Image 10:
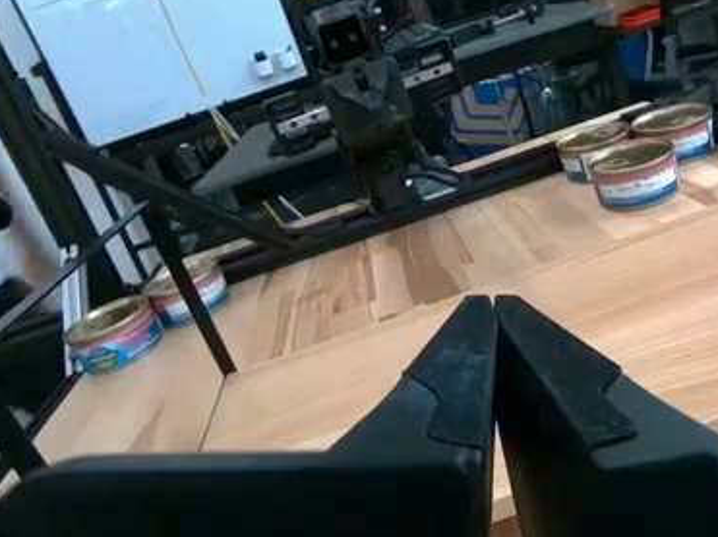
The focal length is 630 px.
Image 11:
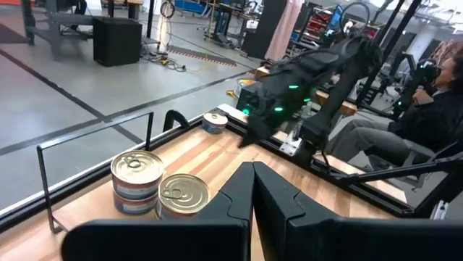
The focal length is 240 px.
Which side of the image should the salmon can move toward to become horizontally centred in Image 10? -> Left
